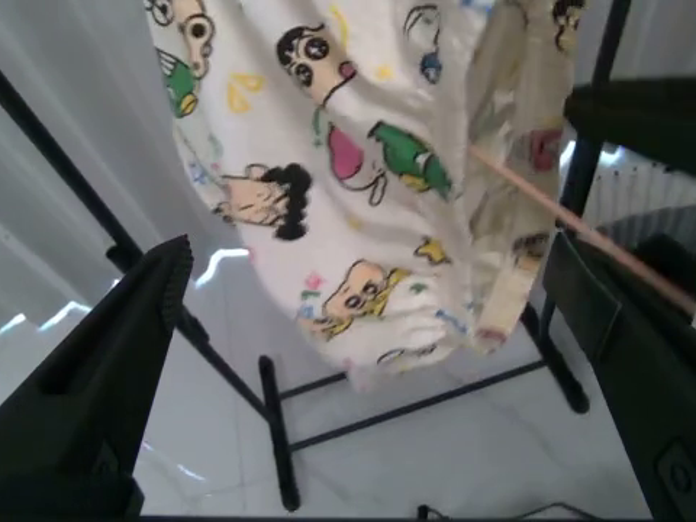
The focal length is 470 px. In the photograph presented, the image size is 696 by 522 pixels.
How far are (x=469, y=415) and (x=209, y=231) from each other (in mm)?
920

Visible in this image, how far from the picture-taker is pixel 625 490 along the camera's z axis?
1020 millimetres

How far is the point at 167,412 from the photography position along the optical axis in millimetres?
1292

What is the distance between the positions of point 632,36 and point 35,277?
72.90 inches

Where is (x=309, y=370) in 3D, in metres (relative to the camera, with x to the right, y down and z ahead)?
(-0.106, 0.306, 1.306)

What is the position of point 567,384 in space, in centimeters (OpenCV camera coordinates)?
(53.1, 30.0, 114.6)

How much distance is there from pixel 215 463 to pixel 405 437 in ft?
1.607

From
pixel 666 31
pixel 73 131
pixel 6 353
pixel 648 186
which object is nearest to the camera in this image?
pixel 648 186

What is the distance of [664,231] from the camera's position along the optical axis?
1.094m

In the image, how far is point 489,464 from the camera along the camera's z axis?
3.582ft

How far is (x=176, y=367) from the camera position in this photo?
4.477 feet

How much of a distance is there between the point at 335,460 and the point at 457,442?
0.976 feet

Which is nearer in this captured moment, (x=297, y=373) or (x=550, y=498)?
(x=550, y=498)

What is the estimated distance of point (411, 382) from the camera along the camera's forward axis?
1.234 meters

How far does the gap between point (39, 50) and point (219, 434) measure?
39.16 inches

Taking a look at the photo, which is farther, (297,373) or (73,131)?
(297,373)

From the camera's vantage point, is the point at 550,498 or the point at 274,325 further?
the point at 274,325

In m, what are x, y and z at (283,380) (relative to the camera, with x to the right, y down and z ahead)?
(-0.178, 0.333, 1.297)

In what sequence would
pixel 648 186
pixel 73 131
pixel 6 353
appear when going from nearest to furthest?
pixel 648 186, pixel 73 131, pixel 6 353

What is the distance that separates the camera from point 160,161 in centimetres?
123.0

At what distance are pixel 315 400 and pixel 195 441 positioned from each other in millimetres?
339

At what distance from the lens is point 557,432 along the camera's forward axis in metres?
1.109

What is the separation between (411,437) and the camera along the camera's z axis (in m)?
1.152
